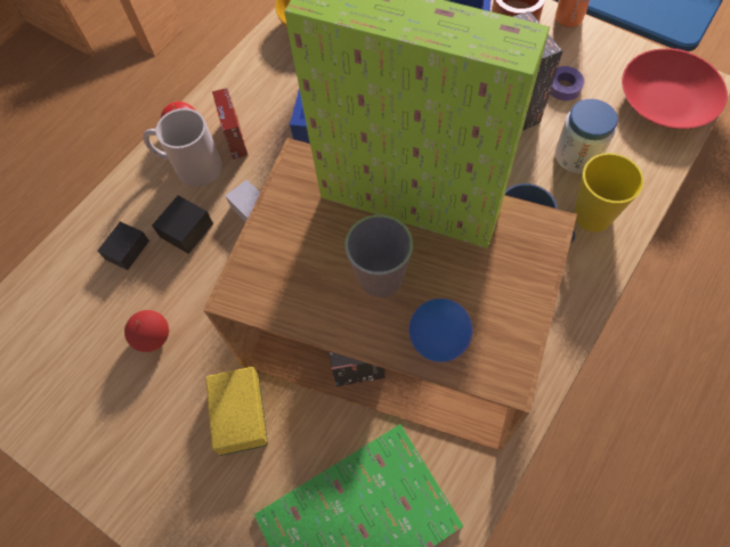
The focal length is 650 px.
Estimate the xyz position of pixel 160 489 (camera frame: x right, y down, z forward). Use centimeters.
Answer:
(-26.9, 28.5, 86.2)

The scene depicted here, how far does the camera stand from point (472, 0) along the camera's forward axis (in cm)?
111.1

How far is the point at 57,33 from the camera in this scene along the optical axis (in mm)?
2362

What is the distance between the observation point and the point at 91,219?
1.051 metres

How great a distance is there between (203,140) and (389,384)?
46.3cm

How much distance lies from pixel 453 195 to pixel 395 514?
419 millimetres

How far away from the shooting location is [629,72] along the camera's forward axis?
1103 millimetres

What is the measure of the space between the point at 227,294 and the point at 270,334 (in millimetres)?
210

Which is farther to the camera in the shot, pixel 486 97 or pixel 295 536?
pixel 295 536

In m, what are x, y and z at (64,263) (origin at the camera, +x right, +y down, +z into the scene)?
(-0.465, -0.015, 1.017)

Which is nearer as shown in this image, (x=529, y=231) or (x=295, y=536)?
(x=529, y=231)

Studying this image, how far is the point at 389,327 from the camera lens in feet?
2.359

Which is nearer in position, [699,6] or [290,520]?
[290,520]

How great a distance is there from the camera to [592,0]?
1749mm

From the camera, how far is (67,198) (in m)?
2.094

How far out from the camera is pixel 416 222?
764 millimetres

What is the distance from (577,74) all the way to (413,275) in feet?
1.954
